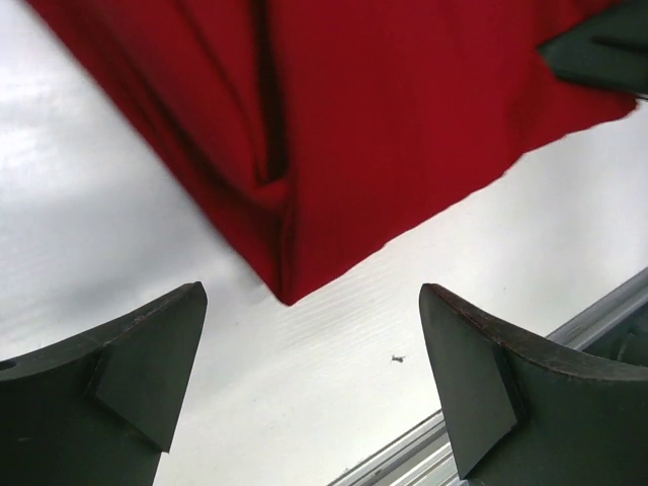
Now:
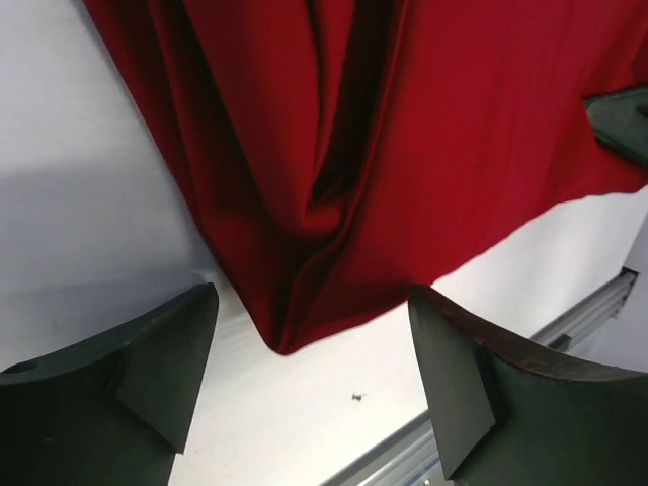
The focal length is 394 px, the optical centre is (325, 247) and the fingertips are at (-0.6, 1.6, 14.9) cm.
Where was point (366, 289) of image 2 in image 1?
[340, 240]
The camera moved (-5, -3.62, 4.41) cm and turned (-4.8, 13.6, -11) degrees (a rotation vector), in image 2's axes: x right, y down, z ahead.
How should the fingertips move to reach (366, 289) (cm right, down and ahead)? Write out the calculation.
Same point in image 1: (340, 240)
Lens distortion: small
Corrected for the turn = (340, 240) rotated by (4.8, -13.6, 11) degrees = (250, 200)
Disparity in x = 250 - 366 = -116 px
Pixels from centre = 250 - 325 = -75 px
Depth = (focal length * move right - pixels from centre * move ahead) / disparity = (394 * (-5) - (-75) * 4.41) / (-116) = (-1970 - (-330.75)) / (-116) = -1639.25 / (-116) = 14.1 cm
Right of the camera = (x - centre x) * depth / focal length = (366 - 325) * 14.1 / 394 = 1.5 cm
Down from the camera = (y - centre y) * depth / focal length = (289 - 247) * 14.1 / 394 = 1.5 cm
Offset = (right, down, depth) - fingertips = (1.5, 1.5, 14.1) - (-0.6, 1.6, 14.9) = (2.1, -0.1, -0.8) cm
If I closed now, would that point be between the fingertips? maybe
